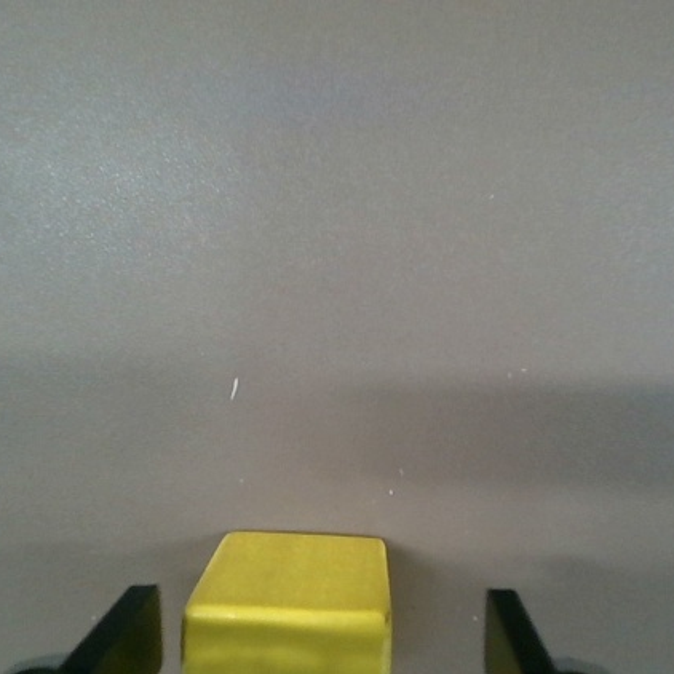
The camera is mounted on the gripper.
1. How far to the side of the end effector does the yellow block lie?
left: 9 mm
